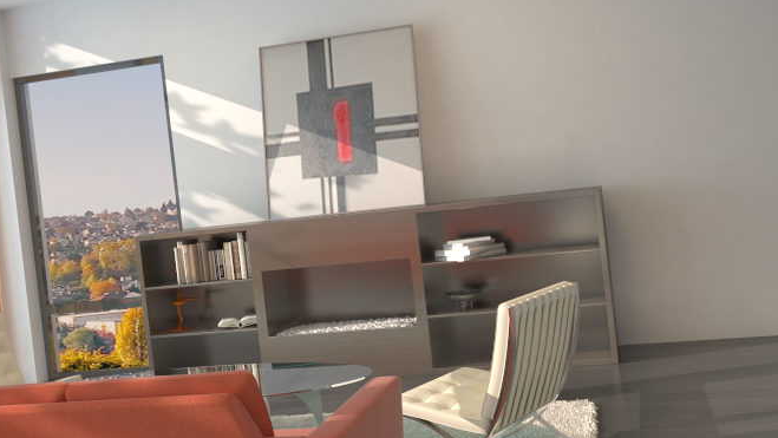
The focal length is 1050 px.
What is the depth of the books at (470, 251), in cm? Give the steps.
Endpoints: (434, 257), (505, 246)
Actual size ≈ 50.4 cm
Apparent size = √((505 − 434)² + (257 − 246)²) = 72 px
Distance = focal length × actual size ÷ apparent size = 1050 × 50.4 ÷ 72 = 735.0 cm
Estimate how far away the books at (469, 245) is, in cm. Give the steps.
Endpoints: (443, 246), (495, 242)
Actual size ≈ 36.6 cm
Apparent size = √((495 − 443)² + (246 − 242)²) = 52 px
Distance = focal length × actual size ÷ apparent size = 1050 × 36.6 ÷ 52 = 739.0 cm
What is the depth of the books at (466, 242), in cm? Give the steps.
Endpoints: (443, 245), (493, 239)
Actual size ≈ 35.8 cm
Apparent size = √((493 − 443)² + (245 − 239)²) = 50 px
Distance = focal length × actual size ÷ apparent size = 1050 × 35.8 ÷ 50 = 751.8 cm
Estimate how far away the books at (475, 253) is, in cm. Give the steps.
Endpoints: (435, 253), (506, 250)
Actual size ≈ 50.2 cm
Apparent size = √((506 − 435)² + (253 − 250)²) = 71 px
Distance = focal length × actual size ÷ apparent size = 1050 × 50.2 ÷ 71 = 742.4 cm
